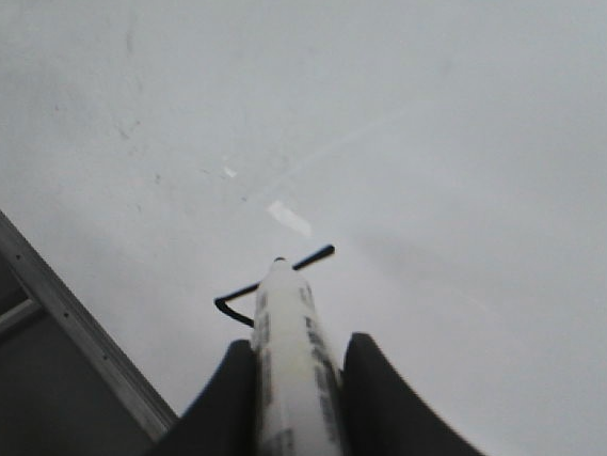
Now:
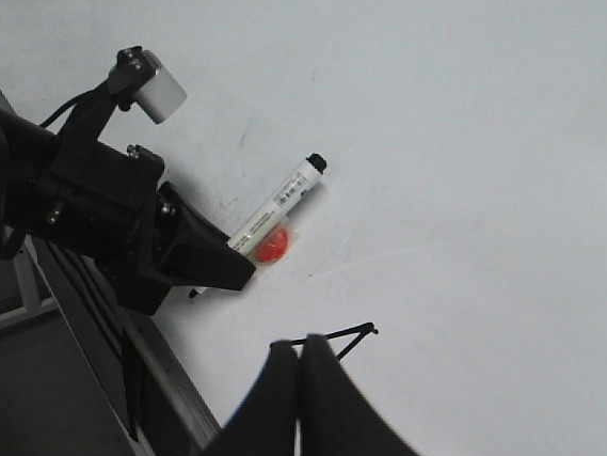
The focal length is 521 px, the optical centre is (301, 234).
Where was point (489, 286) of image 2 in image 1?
[476, 154]
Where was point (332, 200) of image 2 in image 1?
[251, 92]
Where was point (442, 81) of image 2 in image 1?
out of view
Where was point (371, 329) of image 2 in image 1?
[332, 251]
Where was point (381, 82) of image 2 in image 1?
out of view
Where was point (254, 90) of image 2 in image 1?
out of view
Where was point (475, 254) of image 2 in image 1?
[449, 114]
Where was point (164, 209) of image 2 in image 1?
moved
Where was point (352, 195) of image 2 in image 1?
[275, 79]
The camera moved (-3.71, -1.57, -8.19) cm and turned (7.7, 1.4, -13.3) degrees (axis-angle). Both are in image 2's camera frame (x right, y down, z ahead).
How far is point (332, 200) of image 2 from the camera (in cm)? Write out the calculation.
In image 1: (251, 92)
Lens distortion: small
Corrected for the turn = (251, 92) rotated by (-7.7, -1.4, 13.3) degrees = (265, 155)
Shift in x = 265 − 332 = -67 px
Pixels from centre = 265 − 301 = -36 px
Depth = (focal length × move right − pixels from centre × move ahead) / shift = (521 × (-3.71) − (-36) × (-8.19)) / (-67) = (-1932.91 − 294.84) / (-67) = -2227.75 / (-67) = 33.2 cm
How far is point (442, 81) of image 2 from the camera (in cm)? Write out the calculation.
In image 1: out of view, so can't triangulate
Depth by eye ≈ 32.9 cm
